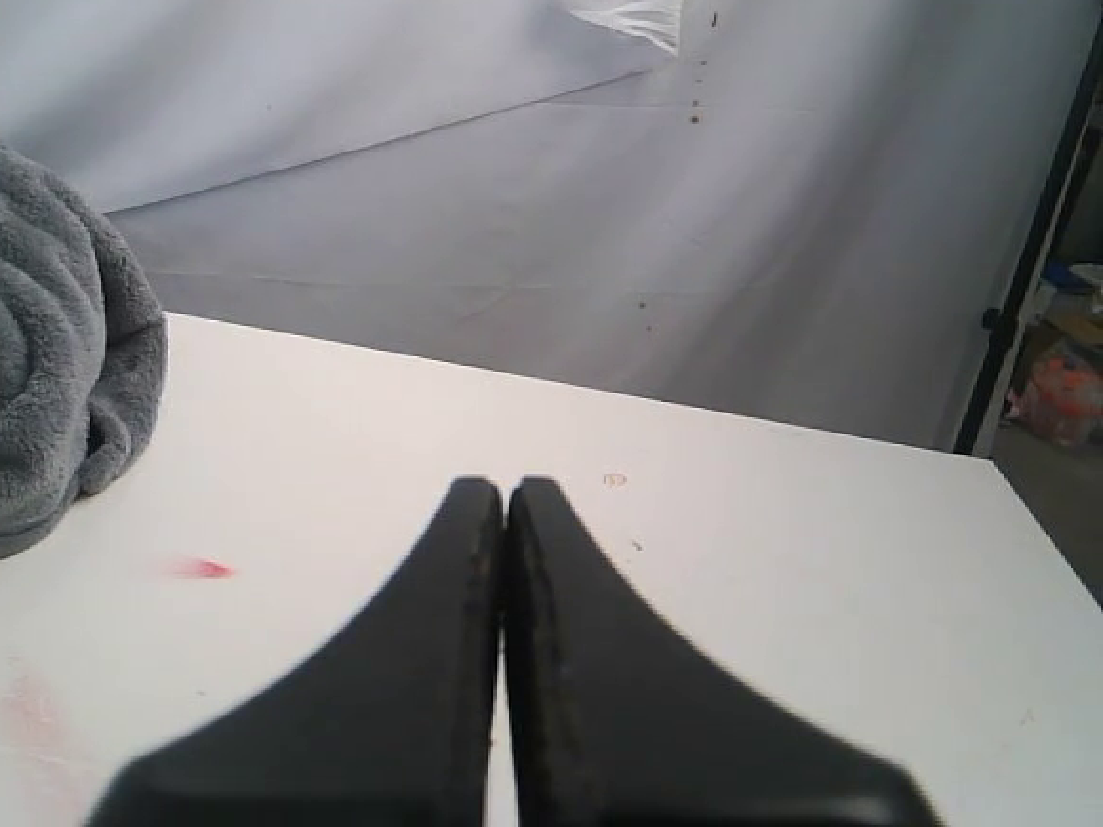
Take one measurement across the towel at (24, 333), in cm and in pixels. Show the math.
Real size ≈ 19.8 cm
Edges: (24, 157), (24, 547)
Size in the image = 547 - 157 = 390 px
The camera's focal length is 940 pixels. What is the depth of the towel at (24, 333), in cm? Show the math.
Depth = focal length · real size / size in the image = 940 · 19.8 / 390 = 47.7 cm
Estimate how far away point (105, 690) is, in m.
0.376
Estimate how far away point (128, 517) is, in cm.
48.3
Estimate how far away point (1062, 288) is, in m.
3.062
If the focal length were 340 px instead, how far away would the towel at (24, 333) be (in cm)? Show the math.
Depth = focal length · real size / size in the image = 340 · 19.8 / 390 = 17.3 cm
